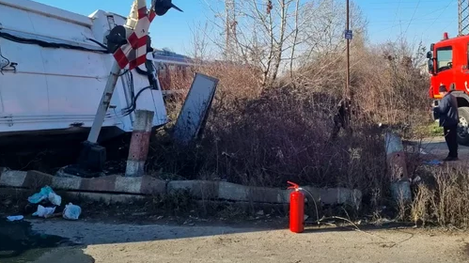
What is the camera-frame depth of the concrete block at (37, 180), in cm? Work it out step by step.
Edge pixels: (24, 179), (52, 182)
Physical span across the line of sight ≈ 34.9 cm
Span in the image = √((52 − 24)² + (182 − 179)²) = 28 px
Focal length ≈ 460 px
Distance from the camera = focal length × physical span ÷ span in the image = 460 × 34.9 ÷ 28 = 573.4 cm
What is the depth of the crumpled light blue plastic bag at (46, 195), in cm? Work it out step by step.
Edge pixels: (27, 198), (61, 202)
Physical span across the line of sight ≈ 41.0 cm
Span in the image = √((61 − 27)² + (202 − 198)²) = 34 px
Distance from the camera = focal length × physical span ÷ span in the image = 460 × 41.0 ÷ 34 = 554.7 cm
